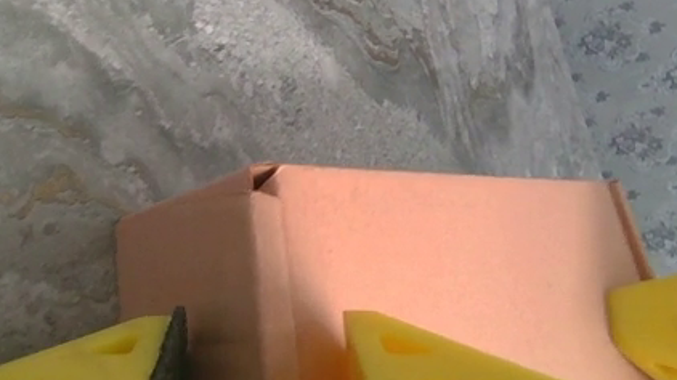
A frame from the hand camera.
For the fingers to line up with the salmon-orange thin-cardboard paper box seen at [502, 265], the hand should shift 2 in right.
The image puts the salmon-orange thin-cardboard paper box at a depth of 5 in.
